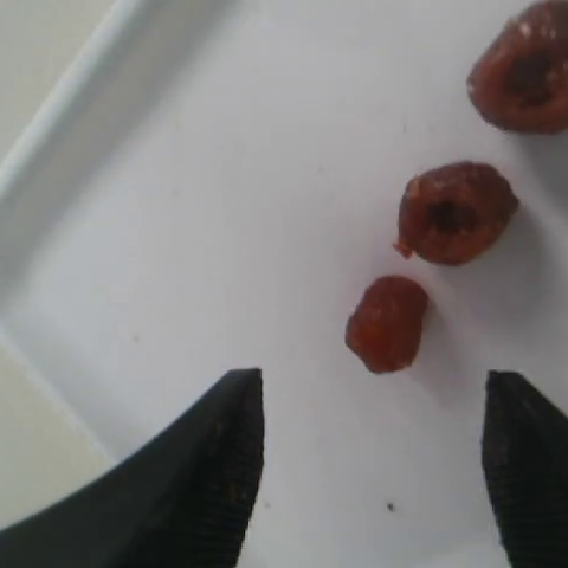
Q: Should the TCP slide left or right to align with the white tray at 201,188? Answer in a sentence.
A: The white tray at 201,188 lies to the gripper's left.
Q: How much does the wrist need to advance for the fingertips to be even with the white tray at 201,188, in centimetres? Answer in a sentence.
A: The axial distance from the jaws to the white tray at 201,188 is 6 cm.
